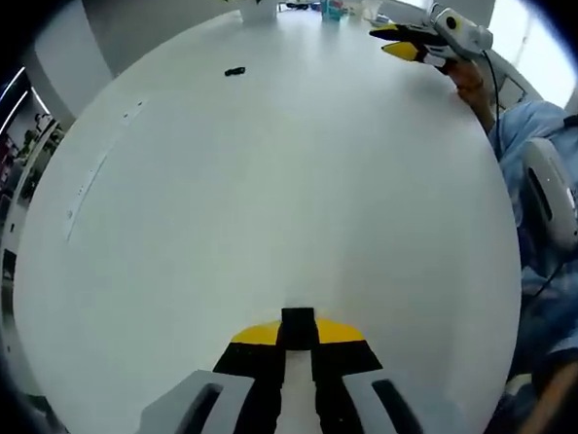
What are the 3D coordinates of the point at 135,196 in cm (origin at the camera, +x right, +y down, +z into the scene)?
(-16.2, -2.4, 17.3)

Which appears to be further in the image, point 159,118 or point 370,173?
point 159,118

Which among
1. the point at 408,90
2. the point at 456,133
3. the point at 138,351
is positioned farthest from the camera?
the point at 408,90

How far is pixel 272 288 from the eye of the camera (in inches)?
5.13

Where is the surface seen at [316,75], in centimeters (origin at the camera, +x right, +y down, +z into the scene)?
(3.8, -20.5, 24.4)

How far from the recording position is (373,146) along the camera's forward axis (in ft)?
0.585

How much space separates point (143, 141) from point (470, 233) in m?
0.388

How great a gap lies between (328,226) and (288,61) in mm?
295

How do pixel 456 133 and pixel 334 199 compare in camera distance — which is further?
pixel 456 133

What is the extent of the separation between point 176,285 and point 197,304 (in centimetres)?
2.3

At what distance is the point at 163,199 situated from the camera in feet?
0.547

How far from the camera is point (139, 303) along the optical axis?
127 mm

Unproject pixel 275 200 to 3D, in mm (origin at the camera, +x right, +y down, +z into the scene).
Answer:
(-10, -12, 158)

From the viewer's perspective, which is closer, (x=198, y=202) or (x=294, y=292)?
(x=294, y=292)

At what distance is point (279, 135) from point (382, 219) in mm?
121

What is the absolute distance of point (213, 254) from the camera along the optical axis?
143 mm

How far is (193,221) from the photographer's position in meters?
0.155

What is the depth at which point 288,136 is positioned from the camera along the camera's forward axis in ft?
0.614

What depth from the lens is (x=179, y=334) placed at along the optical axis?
0.117 meters

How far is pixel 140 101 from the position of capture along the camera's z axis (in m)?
0.275

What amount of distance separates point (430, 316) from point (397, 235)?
0.227 feet

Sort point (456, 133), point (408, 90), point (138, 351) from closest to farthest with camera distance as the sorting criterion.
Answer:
point (138, 351) → point (456, 133) → point (408, 90)

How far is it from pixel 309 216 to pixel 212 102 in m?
0.206
